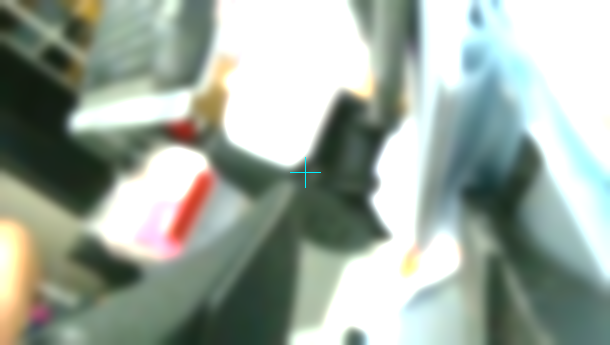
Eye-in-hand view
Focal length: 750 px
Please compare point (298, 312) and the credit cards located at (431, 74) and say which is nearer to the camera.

credit cards located at (431, 74)

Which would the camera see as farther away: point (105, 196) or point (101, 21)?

point (105, 196)

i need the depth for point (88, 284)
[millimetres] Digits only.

4526

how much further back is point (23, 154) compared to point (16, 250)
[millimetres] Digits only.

2987

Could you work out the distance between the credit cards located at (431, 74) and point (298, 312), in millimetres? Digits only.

856

